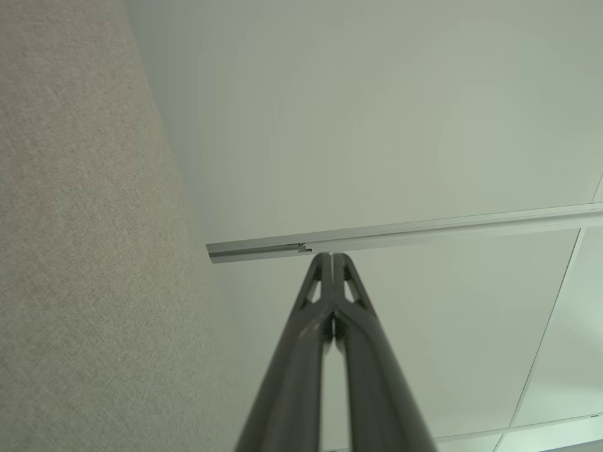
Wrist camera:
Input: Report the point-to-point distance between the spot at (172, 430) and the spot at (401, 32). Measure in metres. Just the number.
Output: 0.593
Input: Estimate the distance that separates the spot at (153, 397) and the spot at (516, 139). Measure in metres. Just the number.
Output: 0.648
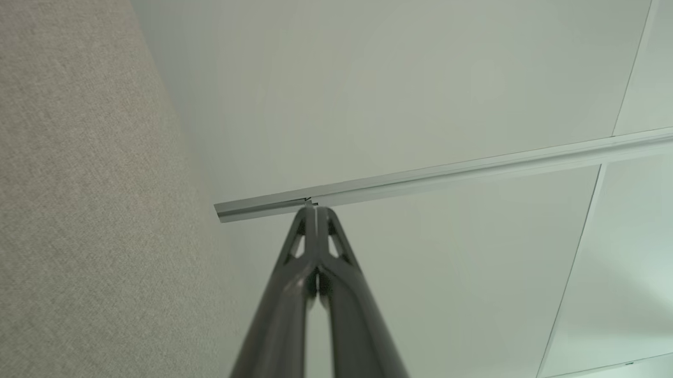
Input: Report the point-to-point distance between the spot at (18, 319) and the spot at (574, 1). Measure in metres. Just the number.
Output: 0.763
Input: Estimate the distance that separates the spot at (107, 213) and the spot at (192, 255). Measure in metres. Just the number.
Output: 0.135
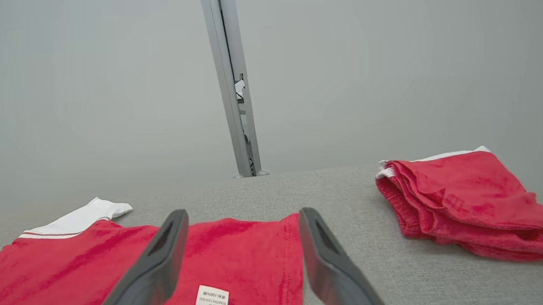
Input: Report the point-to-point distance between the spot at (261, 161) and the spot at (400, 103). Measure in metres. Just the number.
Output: 0.345
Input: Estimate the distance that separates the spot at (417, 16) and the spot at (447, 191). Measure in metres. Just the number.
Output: 0.466
